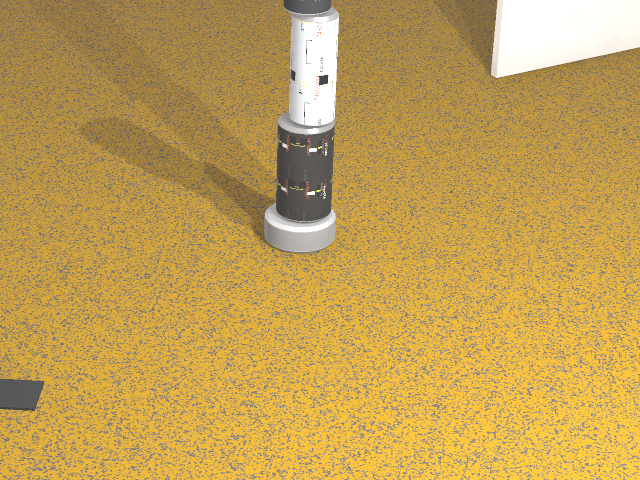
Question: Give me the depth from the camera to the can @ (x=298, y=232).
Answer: about 6.2 feet

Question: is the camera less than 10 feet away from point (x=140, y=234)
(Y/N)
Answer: Y

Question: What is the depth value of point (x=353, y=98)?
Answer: about 7.6 feet

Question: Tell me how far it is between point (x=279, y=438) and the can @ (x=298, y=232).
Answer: about 1.2 feet

